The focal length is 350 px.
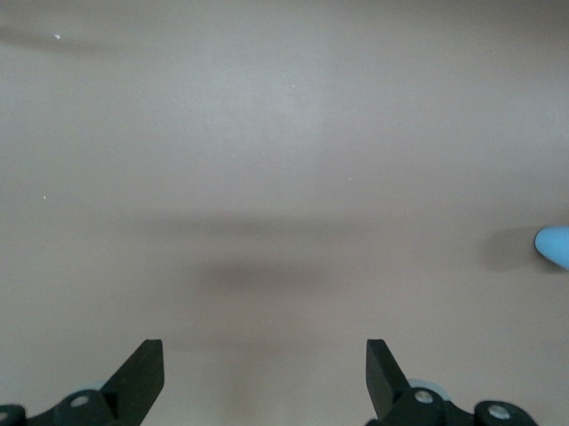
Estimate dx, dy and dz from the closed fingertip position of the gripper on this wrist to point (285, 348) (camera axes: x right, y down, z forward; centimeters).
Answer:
(0.8, 18.1, 47.1)

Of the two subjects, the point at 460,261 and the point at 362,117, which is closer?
the point at 362,117

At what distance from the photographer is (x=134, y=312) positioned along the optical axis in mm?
600

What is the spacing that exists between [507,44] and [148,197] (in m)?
0.62

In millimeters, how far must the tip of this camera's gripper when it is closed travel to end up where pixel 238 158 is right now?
426

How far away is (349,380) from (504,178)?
464mm

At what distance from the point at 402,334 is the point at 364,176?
309mm

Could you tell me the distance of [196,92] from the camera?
52.9 centimetres

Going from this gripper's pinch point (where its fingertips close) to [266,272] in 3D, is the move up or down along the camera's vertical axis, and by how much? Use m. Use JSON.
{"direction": "down", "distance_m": 0.035}

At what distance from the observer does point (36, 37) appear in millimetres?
497

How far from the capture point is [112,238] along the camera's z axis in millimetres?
569

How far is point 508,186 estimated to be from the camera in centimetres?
59.6

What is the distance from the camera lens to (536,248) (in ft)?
2.05

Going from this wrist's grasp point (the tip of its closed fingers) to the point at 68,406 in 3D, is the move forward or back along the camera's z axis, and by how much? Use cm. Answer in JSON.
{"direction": "back", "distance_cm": 6.2}

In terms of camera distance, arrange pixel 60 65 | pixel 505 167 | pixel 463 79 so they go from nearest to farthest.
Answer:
pixel 60 65 → pixel 463 79 → pixel 505 167

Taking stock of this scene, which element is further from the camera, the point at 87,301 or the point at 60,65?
the point at 87,301

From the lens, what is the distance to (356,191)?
0.58 meters

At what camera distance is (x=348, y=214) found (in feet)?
1.93

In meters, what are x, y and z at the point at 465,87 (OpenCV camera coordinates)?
(0.289, -0.210, 0.554)

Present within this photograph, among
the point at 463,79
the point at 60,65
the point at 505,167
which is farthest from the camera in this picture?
the point at 505,167

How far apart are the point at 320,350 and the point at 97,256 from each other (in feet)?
1.40

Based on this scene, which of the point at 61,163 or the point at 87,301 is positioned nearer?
the point at 61,163

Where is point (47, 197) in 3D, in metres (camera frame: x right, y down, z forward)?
(-0.384, -0.031, 0.547)

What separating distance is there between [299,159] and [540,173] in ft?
1.39

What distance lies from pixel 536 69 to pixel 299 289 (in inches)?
21.10

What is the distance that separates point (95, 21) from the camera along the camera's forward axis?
1.634 feet

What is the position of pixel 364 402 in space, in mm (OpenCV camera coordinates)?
(153, 366, 673)
